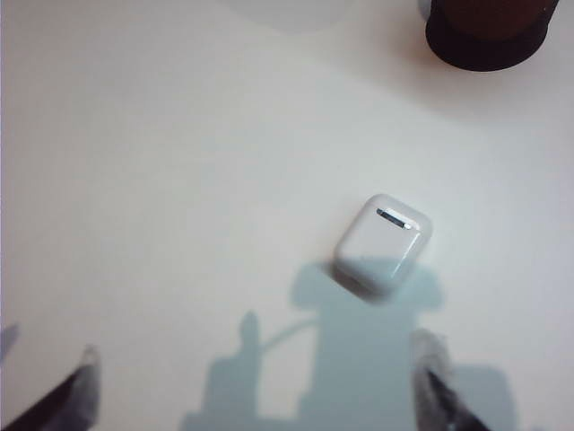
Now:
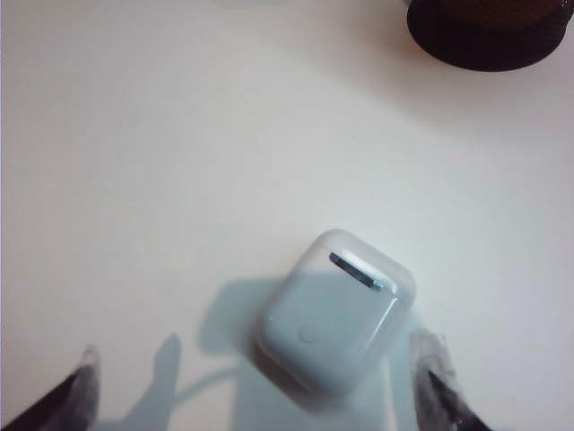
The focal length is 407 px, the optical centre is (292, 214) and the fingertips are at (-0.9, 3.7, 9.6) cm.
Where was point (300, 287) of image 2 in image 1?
[359, 231]
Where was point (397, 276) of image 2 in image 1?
[420, 220]
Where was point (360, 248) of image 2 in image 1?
[395, 205]
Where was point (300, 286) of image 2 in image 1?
[359, 230]
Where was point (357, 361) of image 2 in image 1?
[397, 269]
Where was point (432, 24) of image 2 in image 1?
[444, 39]
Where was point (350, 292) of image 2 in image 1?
[390, 231]
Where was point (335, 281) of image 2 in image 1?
[381, 225]
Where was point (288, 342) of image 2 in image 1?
[354, 262]
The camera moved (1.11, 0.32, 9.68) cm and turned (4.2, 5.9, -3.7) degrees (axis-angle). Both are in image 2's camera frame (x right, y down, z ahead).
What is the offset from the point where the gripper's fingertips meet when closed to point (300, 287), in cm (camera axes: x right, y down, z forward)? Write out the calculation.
Match in image 1: (359, 231)
Lens distortion: small
With the camera's turn undone = (359, 231) rotated by (-4.2, -5.9, 3.7) degrees = (315, 264)
Shift in y = 264 - 287 = -23 px
Pixels from centre = 264 - 214 = 50 px
Depth = (focal length * move down - pixels from centre * move ahead) / shift = (407 * 0.32 - 50 * 9.68) / (-23) = (130.24 - 484) / (-23) = -353.76 / (-23) = 15.4 cm
Right of the camera = (x - centre x) * depth / focal length = (300 - 292) * 15.4 / 407 = 0.3 cm
Down from the camera = (y - centre y) * depth / focal length = (287 - 214) * 15.4 / 407 = 2.8 cm
From the fingertips = (right, down, depth) - fingertips = (0.3, 2.8, 15.4) - (-0.9, 3.7, 9.6) = (1.2, -0.9, 5.8) cm
Would the fingertips close on that exact spot? no
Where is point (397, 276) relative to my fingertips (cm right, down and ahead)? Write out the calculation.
Match in image 1: (420, 220)
Lens distortion: small
With the camera's turn undone = (420, 220) rotated by (-4.2, -5.9, 3.7) degrees = (374, 256)
Shift in x = 374 - 397 = -23 px
Pixels from centre = 374 - 292 = 82 px
Depth = (focal length * move right - pixels from centre * move ahead) / shift = (407 * 1.11 - 82 * 9.68) / (-23) = (451.77 - 793.76) / (-23) = -341.99 / (-23) = 14.9 cm
Right of the camera = (x - centre x) * depth / focal length = (397 - 292) * 14.9 / 407 = 3.8 cm
Down from the camera = (y - centre y) * depth / focal length = (276 - 214) * 14.9 / 407 = 2.3 cm
From the fingertips = (right, down, depth) - fingertips = (3.8, 2.3, 14.9) - (-0.9, 3.7, 9.6) = (4.7, -1.4, 5.3) cm
Would the fingertips close on that exact spot? no
